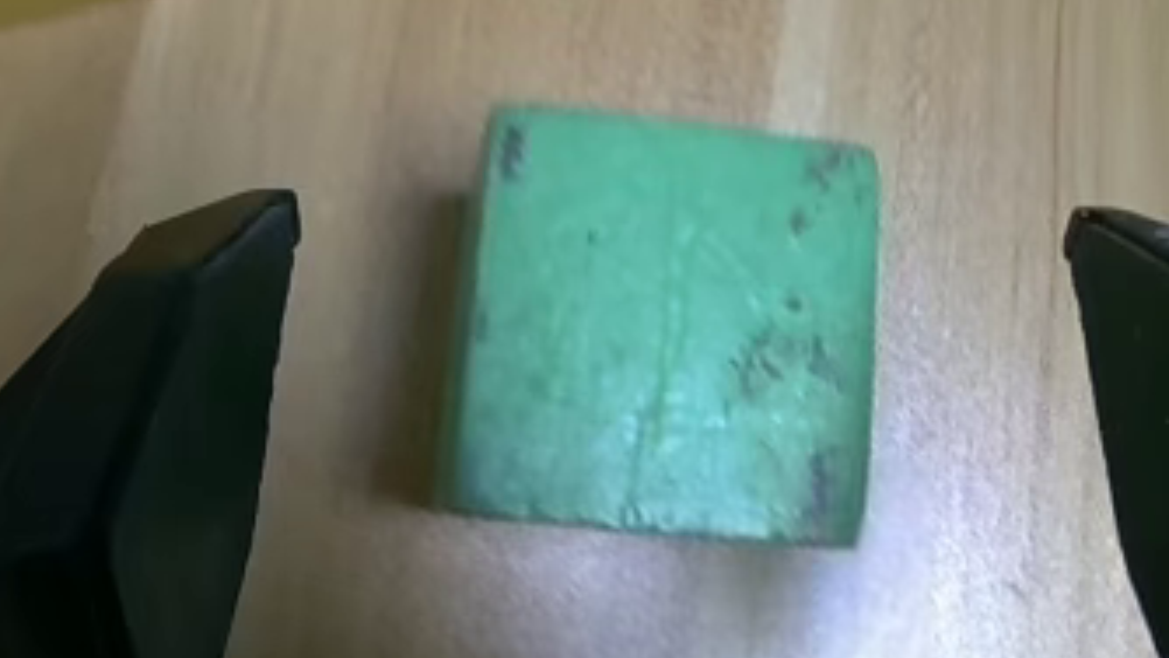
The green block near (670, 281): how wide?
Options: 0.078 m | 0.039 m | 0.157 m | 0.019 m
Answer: 0.039 m
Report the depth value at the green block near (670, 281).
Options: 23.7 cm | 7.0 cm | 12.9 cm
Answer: 12.9 cm
